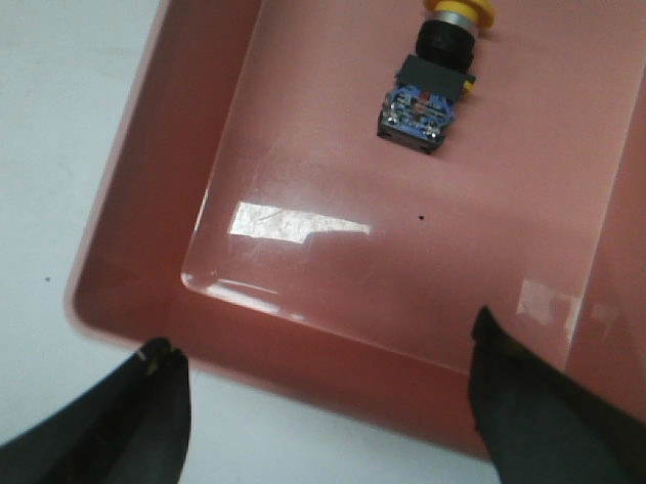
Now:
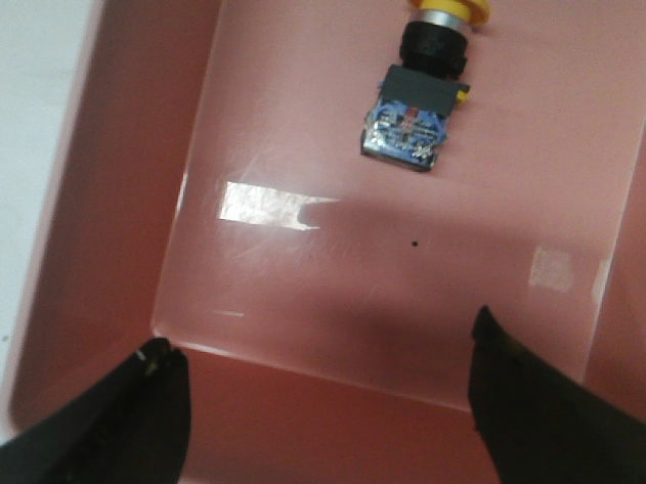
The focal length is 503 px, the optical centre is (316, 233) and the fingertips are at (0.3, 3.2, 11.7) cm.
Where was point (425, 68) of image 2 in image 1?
[437, 60]
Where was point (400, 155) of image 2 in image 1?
[413, 132]
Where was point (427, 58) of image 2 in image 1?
[439, 52]
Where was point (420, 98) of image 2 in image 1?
[432, 84]
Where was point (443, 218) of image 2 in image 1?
[448, 196]
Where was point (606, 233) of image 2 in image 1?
[593, 220]
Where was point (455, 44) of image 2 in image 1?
[464, 41]
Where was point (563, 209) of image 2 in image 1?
[556, 195]
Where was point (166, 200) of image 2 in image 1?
[201, 171]
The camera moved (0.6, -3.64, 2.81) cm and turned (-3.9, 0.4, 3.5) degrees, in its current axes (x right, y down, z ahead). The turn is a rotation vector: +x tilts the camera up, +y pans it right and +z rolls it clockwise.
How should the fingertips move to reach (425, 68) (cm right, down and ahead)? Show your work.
Match in image 1: (437, 60)
Lens distortion: small
Corrected for the turn = (437, 60) rotated by (3.9, -0.4, -3.5) degrees = (424, 14)
Parallax in y = 14 - 68 = -54 px
Pixels from centre = 14 - 233 = -219 px
Depth = (focal length * move down - pixels from centre * move ahead) / parallax = (503 * (-3.64) - (-219) * 2.81) / (-54) = (-1830.92 - (-615.39)) / (-54) = -1215.53 / (-54) = 22.5 cm
Right of the camera = (x - centre x) * depth / focal length = (425 - 316) * 22.5 / 503 = 4.9 cm
Down from the camera = (y - centre y) * depth / focal length = (68 - 233) * 22.5 / 503 = -7.4 cm
From the fingertips = (right, down, depth) - fingertips = (4.9, -7.4, 22.5) - (0.3, 3.2, 11.7) = (4.6, -10.6, 10.8) cm
Between the fingers? no
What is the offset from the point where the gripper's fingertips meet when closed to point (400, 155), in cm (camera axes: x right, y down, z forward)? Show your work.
Match in image 1: (413, 132)
Lens distortion: small
Corrected for the turn = (413, 132) rotated by (3.9, -0.4, -3.5) degrees = (403, 90)
Parallax in y = 90 - 155 = -65 px
Pixels from centre = 90 - 233 = -143 px
Depth = (focal length * move down - pixels from centre * move ahead) / parallax = (503 * (-3.64) - (-143) * 2.81) / (-65) = (-1830.92 - (-401.83)) / (-65) = -1429.09 / (-65) = 22.0 cm
Right of the camera = (x - centre x) * depth / focal length = (400 - 316) * 22.0 / 503 = 3.7 cm
Down from the camera = (y - centre y) * depth / focal length = (155 - 233) * 22.0 / 503 = -3.4 cm
From the fingertips = (right, down, depth) - fingertips = (3.7, -3.4, 22.0) - (0.3, 3.2, 11.7) = (3.4, -6.6, 10.3) cm
Between the fingers? no
